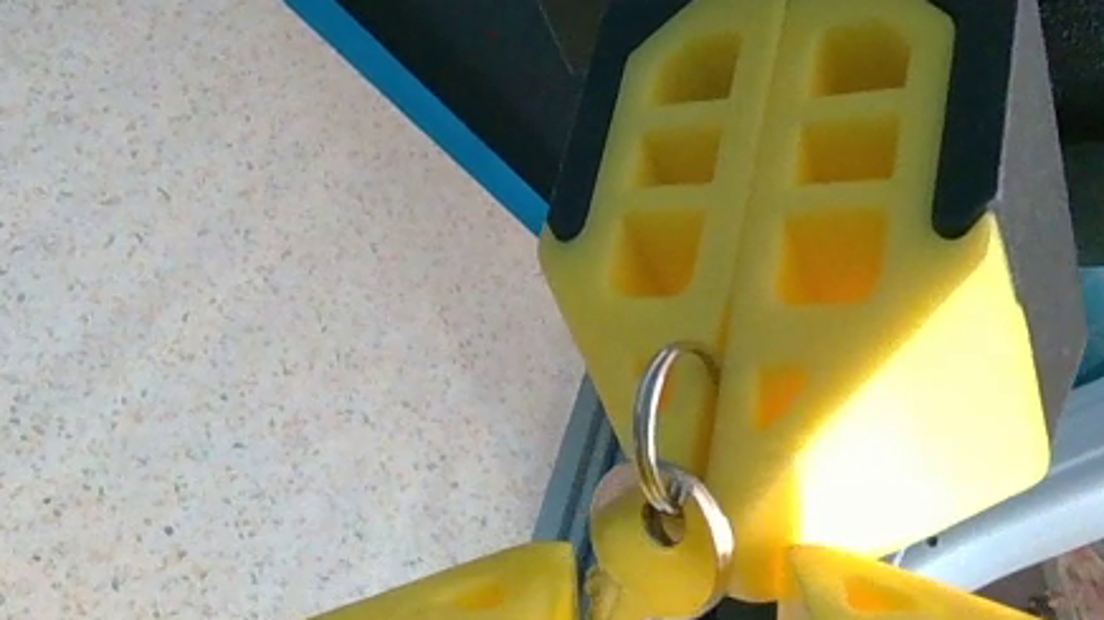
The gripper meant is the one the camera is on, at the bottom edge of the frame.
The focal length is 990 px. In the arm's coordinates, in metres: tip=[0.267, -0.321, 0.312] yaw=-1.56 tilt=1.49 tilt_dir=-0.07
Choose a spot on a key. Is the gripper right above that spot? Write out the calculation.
Key: at (669, 570)
Spot straight below the gripper: (676, 593)
Offset right in the image ≈ -0.004 m
Offset up in the image ≈ -0.002 m
Image right, in the arm's axes = (cos(yaw), sin(yaw)) = (cos(-1.56), sin(-1.56)) = (0.011, -1.000)
Image up, in the arm's axes = (-sin(yaw), cos(yaw)) = (1.000, 0.011)
Move = offset right × image right + offset up × image up = -0.004 × (0.011, -1.000) + (-0.002) × (1.000, 0.011) = (-0.002, 0.004) m
Goal = tip + move = (0.267, -0.321) + (-0.002, 0.004) = (0.265, -0.317) m
Distance to move = √((-0.002)² + 0.004²) = 0.004 m
Lined up (within 0.02 m)? 0.004 < 0.02, so yes
